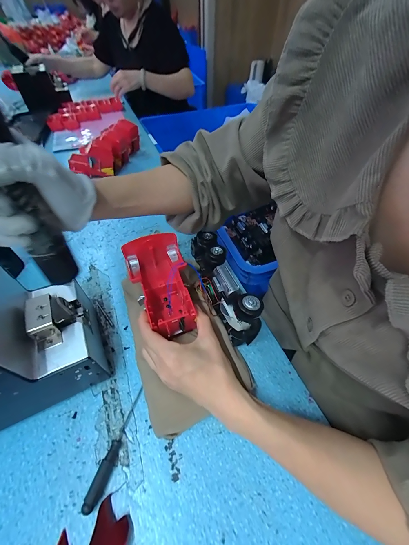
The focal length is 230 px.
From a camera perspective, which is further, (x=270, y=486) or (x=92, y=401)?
(x=92, y=401)

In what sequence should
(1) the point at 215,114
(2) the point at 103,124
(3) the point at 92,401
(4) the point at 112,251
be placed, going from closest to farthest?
(3) the point at 92,401 < (4) the point at 112,251 < (2) the point at 103,124 < (1) the point at 215,114

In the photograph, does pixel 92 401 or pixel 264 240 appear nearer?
pixel 92 401

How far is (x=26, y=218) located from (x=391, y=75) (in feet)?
0.897

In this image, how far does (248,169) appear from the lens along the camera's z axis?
26.9 cm

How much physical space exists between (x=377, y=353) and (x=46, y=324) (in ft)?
1.059

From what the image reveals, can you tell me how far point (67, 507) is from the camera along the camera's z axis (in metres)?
0.231

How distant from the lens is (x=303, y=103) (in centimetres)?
18.8

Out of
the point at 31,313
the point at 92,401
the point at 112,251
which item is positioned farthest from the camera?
the point at 112,251

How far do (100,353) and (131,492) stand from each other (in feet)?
0.537

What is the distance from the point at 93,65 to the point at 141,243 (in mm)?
1410

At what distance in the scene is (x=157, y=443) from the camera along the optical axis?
0.264 meters

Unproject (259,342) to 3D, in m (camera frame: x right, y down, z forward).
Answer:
(0.082, 0.104, 0.341)

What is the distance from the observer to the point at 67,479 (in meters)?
0.244

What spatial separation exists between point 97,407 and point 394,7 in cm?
44.0

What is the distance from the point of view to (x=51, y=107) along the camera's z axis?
0.981 metres

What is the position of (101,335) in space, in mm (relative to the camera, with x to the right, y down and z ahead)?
(-157, 96, 347)

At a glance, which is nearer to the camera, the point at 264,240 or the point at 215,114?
the point at 264,240

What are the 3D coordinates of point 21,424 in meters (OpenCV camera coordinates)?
(-0.220, 0.183, 0.274)

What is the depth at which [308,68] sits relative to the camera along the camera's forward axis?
17.5 cm

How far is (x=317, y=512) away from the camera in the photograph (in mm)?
228

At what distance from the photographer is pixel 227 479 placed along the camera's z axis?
0.804ft

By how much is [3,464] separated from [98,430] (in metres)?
0.100
